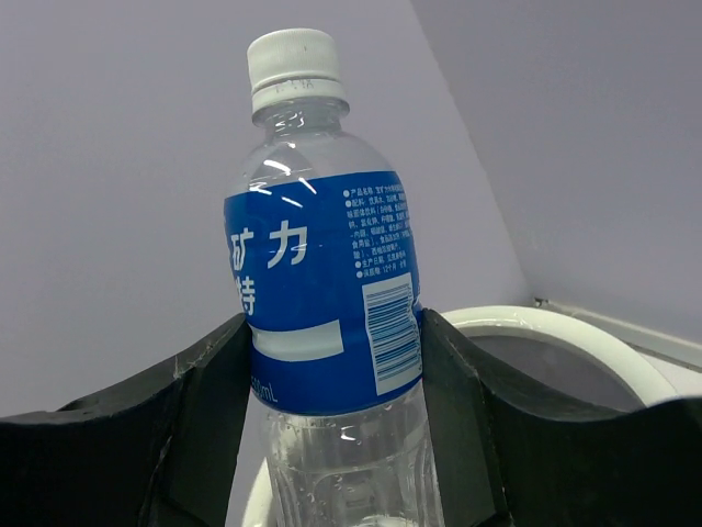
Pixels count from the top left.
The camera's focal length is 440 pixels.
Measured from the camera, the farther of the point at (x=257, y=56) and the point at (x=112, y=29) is the point at (x=112, y=29).
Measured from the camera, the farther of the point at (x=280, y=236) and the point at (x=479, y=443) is the point at (x=280, y=236).
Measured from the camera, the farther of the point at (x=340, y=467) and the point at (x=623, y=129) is the point at (x=623, y=129).
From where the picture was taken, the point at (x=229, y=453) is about 116 mm away.
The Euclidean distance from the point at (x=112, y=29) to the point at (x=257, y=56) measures 338 mm.
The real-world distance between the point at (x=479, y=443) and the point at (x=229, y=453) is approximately 70 mm.
